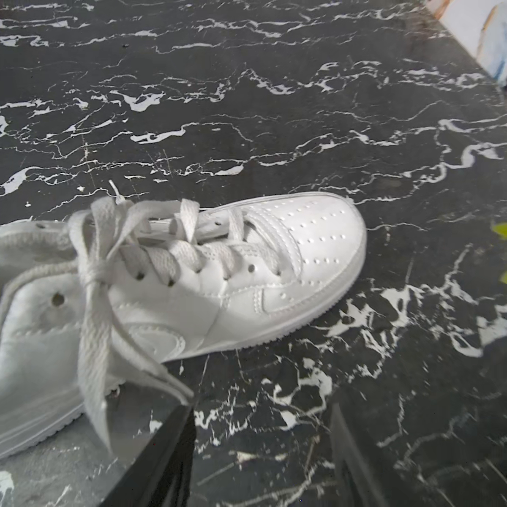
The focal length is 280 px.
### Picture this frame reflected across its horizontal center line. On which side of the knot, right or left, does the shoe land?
left

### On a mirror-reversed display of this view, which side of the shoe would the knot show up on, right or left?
left

